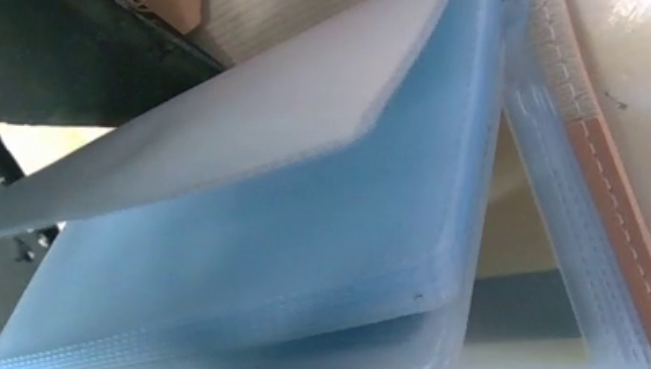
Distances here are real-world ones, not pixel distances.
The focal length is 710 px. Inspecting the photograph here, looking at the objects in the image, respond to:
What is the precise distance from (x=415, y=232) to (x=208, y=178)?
0.085 feet

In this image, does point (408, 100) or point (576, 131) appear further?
point (576, 131)

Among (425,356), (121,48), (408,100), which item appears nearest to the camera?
(425,356)

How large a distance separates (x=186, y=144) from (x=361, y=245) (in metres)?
0.04

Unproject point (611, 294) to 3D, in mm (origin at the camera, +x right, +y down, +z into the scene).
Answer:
(47, 18, 117)

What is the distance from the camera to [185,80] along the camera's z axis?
0.14 m

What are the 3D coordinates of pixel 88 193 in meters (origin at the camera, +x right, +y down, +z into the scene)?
(-0.036, 0.001, 0.107)

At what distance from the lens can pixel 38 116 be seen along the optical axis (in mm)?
145

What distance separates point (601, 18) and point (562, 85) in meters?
0.01

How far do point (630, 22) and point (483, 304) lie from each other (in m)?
0.05

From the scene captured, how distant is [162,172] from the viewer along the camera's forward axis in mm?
97

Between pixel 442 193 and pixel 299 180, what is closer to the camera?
pixel 442 193

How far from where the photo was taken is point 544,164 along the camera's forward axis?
11.6cm

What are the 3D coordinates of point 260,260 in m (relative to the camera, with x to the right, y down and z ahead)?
(-0.008, 0.010, 0.087)

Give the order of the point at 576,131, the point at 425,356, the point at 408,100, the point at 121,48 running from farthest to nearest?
the point at 121,48, the point at 576,131, the point at 408,100, the point at 425,356

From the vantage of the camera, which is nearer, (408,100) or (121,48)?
(408,100)

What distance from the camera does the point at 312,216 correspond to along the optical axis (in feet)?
0.29

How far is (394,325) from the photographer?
7.4cm

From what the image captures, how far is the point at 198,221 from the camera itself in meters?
0.11

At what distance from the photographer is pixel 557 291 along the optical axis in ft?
0.40

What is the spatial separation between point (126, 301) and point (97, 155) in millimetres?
32

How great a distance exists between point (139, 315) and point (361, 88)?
0.04m

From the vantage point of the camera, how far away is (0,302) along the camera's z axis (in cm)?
22.8
